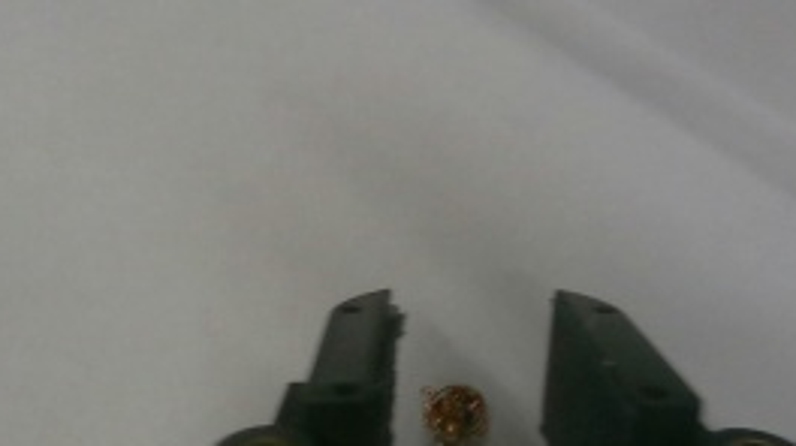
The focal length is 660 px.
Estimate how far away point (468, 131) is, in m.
0.159
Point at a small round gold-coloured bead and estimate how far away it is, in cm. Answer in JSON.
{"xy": [453, 414], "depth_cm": 12.5}
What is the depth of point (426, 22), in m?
0.174
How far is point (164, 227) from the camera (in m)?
0.152
